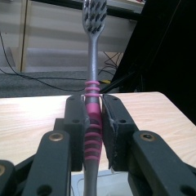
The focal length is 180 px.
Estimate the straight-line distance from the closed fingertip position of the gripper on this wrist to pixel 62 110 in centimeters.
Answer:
31.4

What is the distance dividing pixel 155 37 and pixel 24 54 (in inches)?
40.09

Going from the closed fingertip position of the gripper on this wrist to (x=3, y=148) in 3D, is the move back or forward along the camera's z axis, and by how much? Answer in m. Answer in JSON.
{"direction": "forward", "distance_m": 0.183}

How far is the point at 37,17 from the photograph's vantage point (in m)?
1.242

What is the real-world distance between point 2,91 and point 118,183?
129.6 cm

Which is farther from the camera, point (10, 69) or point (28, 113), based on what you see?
point (10, 69)

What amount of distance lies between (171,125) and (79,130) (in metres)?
0.499

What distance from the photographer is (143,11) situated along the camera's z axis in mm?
1203

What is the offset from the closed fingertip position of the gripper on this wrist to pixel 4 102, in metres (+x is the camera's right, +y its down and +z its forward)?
(-0.203, 0.002, 0.258)

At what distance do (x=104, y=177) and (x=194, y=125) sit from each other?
44.0 cm

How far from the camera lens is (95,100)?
110 millimetres

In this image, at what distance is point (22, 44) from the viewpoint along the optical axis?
1317 mm

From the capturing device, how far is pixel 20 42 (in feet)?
4.255

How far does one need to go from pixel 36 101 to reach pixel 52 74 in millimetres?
1288

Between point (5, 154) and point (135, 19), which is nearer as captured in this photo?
point (5, 154)

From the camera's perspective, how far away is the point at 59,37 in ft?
4.722

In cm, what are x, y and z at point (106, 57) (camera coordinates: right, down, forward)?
(9.7, -49.2, 219.1)

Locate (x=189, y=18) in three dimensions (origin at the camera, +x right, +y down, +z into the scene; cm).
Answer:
(55.0, -48.3, 114.7)

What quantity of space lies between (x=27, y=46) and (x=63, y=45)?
306 mm

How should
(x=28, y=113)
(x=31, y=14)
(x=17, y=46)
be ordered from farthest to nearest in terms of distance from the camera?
1. (x=17, y=46)
2. (x=31, y=14)
3. (x=28, y=113)

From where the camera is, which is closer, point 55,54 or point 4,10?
point 4,10

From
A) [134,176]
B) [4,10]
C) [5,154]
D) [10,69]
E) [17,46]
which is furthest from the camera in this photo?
[10,69]

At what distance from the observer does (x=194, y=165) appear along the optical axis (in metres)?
0.435

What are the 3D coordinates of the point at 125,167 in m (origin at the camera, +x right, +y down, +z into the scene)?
(0.012, 0.032, 0.084)

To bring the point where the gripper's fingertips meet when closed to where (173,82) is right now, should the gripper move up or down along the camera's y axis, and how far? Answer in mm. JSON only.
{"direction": "up", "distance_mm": 117}

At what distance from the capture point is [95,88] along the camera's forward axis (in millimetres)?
115

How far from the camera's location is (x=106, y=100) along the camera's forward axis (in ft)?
0.328
